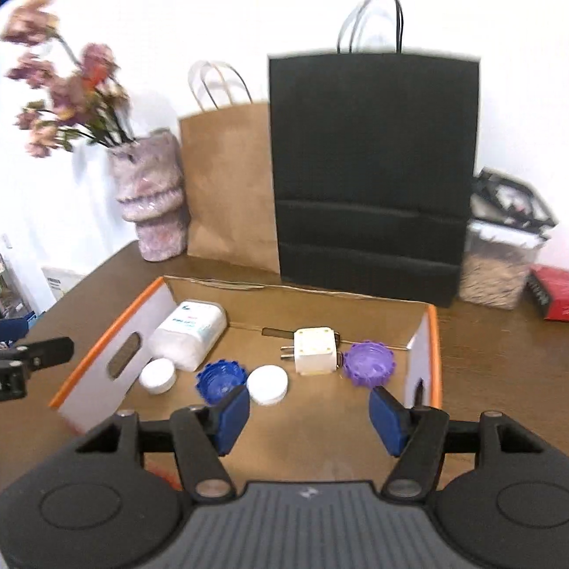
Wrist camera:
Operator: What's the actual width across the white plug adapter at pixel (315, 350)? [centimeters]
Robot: Close to 4.4 cm.
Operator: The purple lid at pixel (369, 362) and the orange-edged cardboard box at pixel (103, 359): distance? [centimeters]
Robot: They're about 28.3 cm apart.
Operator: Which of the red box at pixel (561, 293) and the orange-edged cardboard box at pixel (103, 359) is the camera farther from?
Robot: The red box lies farther out.
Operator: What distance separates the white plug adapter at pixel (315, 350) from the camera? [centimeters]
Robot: Estimated at 32.9 cm.
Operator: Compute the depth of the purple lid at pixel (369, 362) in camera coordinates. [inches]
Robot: Maybe 12.8 in.
